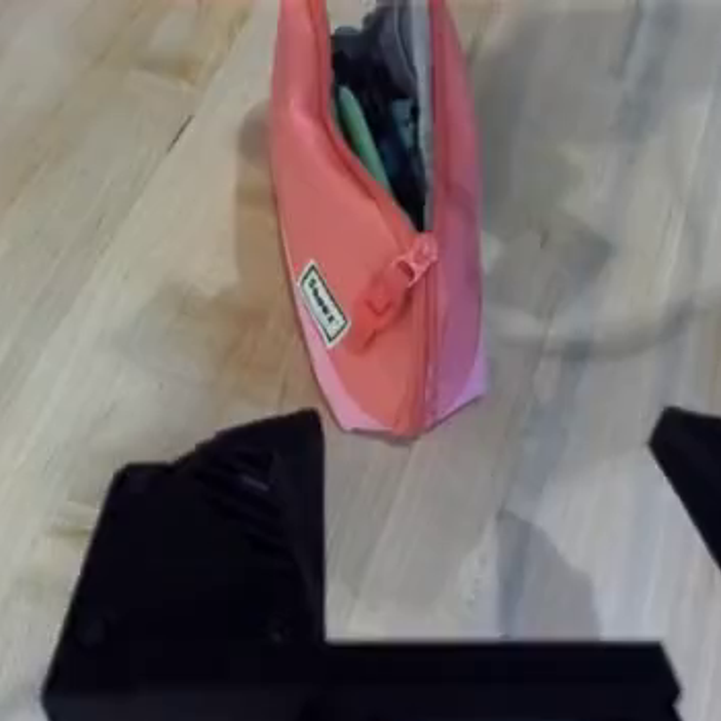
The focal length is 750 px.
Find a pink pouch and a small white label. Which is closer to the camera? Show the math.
Pink pouch: pixel (383, 276), depth ≈ 29.4 cm
Small white label: pixel (315, 294), depth ≈ 34.1 cm
Comparison: 29.4 < 34.1
Answer: pink pouch
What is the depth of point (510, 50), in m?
0.467
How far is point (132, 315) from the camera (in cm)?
37.3
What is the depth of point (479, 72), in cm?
45.7
